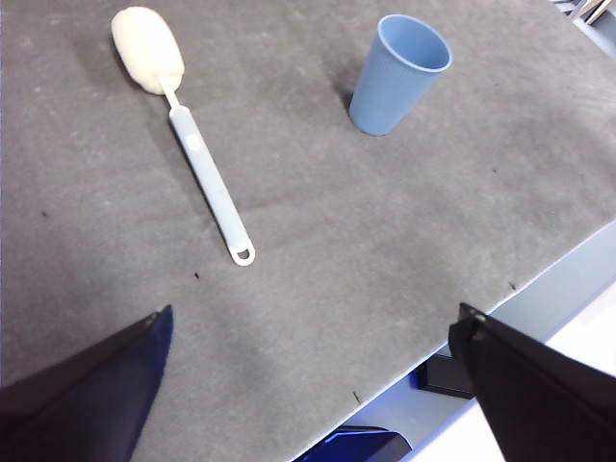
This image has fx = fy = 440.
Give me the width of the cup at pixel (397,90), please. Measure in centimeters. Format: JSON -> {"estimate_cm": 6.8}
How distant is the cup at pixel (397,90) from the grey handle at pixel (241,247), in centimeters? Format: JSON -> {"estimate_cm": 23.0}
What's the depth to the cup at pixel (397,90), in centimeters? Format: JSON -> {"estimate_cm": 45.0}
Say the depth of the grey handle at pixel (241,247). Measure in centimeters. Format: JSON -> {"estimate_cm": 37.0}
